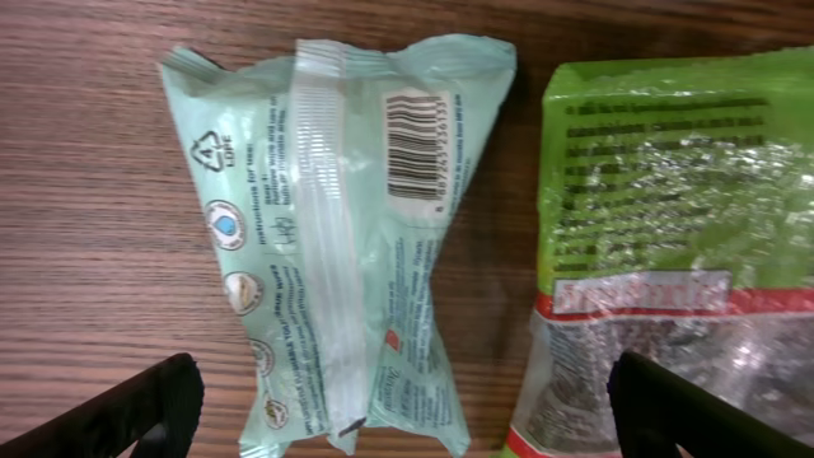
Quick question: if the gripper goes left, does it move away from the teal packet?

no

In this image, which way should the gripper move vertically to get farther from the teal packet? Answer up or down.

down

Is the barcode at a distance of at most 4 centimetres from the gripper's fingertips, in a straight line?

no

